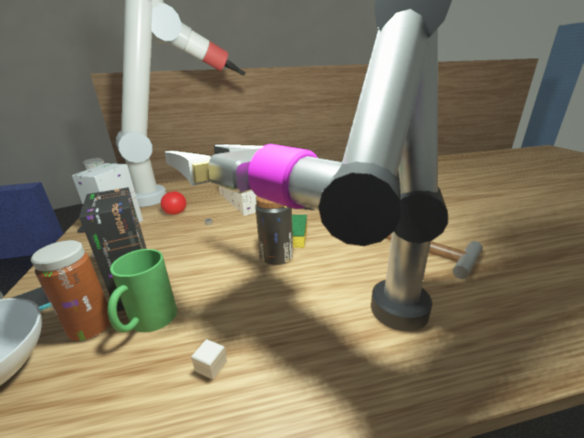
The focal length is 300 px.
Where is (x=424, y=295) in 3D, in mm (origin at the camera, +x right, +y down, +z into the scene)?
(204, 117, 458)

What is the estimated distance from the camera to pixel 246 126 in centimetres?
124.4

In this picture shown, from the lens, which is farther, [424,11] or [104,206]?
[104,206]

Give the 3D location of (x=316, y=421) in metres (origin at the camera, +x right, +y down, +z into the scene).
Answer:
(0.027, 0.225, 0.333)

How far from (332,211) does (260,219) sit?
1.047 ft

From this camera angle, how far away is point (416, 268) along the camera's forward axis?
0.409 metres

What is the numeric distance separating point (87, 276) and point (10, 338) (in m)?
0.159

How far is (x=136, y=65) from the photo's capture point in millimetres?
764

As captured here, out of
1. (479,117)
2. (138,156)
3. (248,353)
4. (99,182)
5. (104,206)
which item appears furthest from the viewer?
(479,117)

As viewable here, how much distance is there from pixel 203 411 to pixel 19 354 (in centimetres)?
23.9

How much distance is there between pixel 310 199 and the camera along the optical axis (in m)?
0.291

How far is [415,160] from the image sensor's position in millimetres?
346

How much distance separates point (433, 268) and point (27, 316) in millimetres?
680

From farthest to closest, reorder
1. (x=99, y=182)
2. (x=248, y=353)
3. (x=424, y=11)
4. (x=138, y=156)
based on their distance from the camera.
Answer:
1. (x=138, y=156)
2. (x=99, y=182)
3. (x=248, y=353)
4. (x=424, y=11)

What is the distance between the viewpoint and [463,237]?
0.673 m

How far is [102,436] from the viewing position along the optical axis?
1.068 feet

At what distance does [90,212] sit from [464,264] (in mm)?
620

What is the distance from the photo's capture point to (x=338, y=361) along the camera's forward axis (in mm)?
399

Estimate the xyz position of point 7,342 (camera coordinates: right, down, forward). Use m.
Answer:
(-0.415, 0.181, 0.436)

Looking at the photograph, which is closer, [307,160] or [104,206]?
[307,160]

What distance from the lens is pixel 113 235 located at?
1.470ft

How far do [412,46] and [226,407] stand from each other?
42.9cm

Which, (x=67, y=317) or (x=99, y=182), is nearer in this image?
(x=67, y=317)
